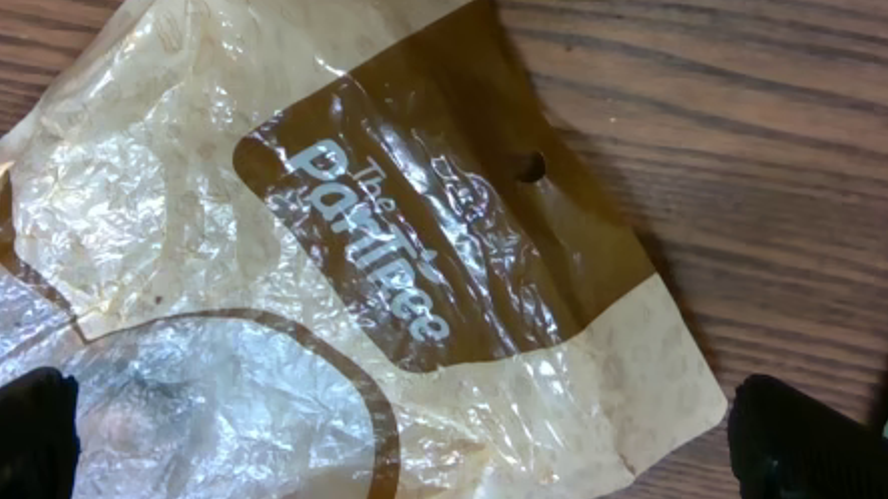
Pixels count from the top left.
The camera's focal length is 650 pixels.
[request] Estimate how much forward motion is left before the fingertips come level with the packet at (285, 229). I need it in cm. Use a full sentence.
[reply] Projected onto the approach axis, the distance from the fingertips to the packet at (285, 229) comes to 4.7 centimeters.
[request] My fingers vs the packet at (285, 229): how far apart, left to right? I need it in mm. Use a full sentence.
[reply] The left/right gap between the gripper fingers and the packet at (285, 229) measures 28 millimeters to the left.
